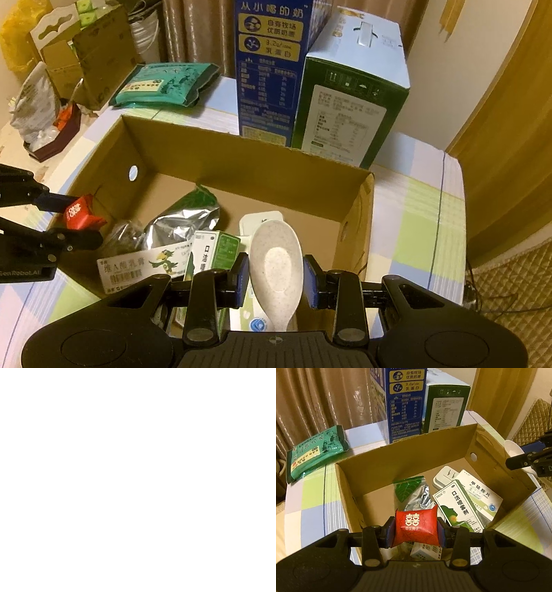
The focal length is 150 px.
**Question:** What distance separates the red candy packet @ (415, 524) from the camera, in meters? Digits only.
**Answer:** 0.106

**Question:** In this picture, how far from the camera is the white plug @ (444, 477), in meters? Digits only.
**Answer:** 0.346

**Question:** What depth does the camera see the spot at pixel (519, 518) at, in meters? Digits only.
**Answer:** 0.321

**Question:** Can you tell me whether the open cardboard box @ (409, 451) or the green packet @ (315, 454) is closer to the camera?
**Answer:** open cardboard box

